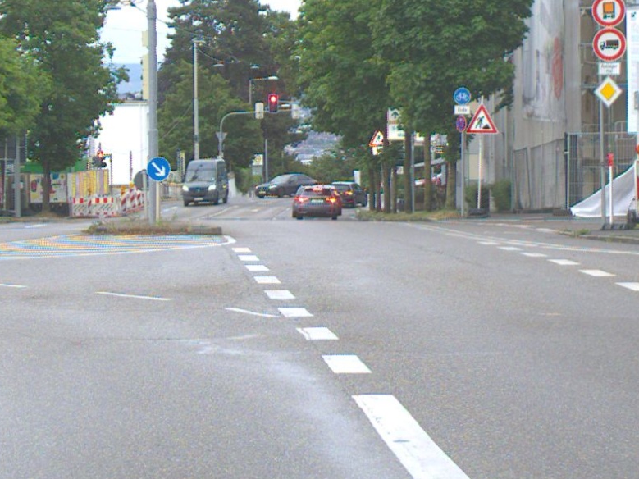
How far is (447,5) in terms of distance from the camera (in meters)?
71.5

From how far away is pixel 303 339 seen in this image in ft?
70.2

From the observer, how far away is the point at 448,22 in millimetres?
72537

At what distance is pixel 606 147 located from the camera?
78.7m

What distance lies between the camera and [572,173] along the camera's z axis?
77966 millimetres

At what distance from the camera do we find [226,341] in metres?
21.0

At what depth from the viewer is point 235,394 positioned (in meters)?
16.8

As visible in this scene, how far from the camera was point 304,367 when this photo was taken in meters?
18.7

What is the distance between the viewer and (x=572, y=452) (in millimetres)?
13729
